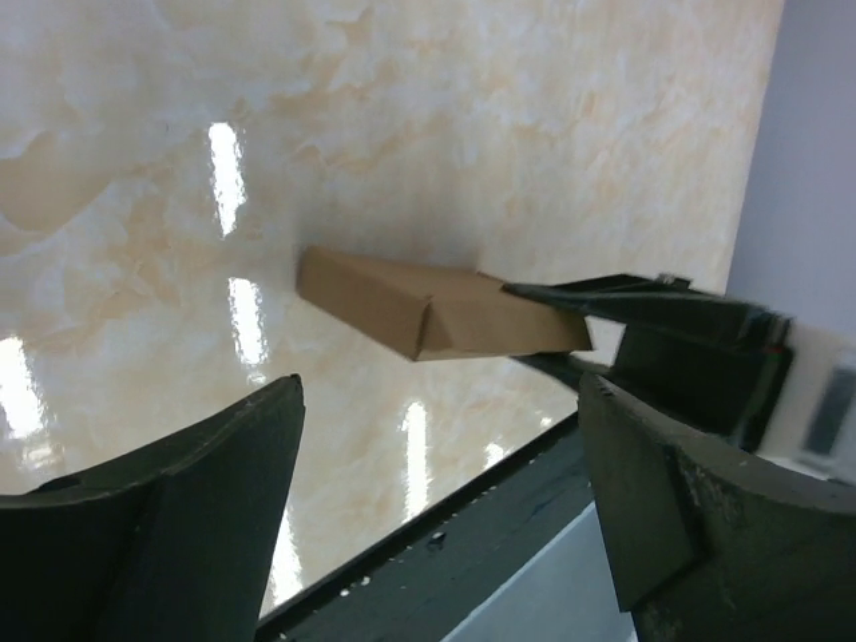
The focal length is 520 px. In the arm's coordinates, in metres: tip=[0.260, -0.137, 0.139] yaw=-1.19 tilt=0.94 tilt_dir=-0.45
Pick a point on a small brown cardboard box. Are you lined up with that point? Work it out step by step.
Small brown cardboard box: at (430, 313)
Going straight down, the gripper lands at: (241, 306)
Gap right in the picture ≈ 0.036 m
Gap up in the picture ≈ 0.006 m
Picture right, in the arm's axes = (cos(yaw), sin(yaw)) = (cos(-1.19), sin(-1.19)) = (0.372, -0.928)
Picture up, in the arm's axes = (-sin(yaw), cos(yaw)) = (0.928, 0.372)
Move = gap right × picture right + gap up × picture up = 0.036 × (0.372, -0.928) + 0.006 × (0.928, 0.372) = (0.019, -0.031) m
Target = tip + move = (0.260, -0.137) + (0.019, -0.031) = (0.279, -0.168) m
Length of the move = √(0.019² + (-0.031)²) = 0.036 m
Lined up (within 0.02 m)? 0.036 ≥ 0.02, so no
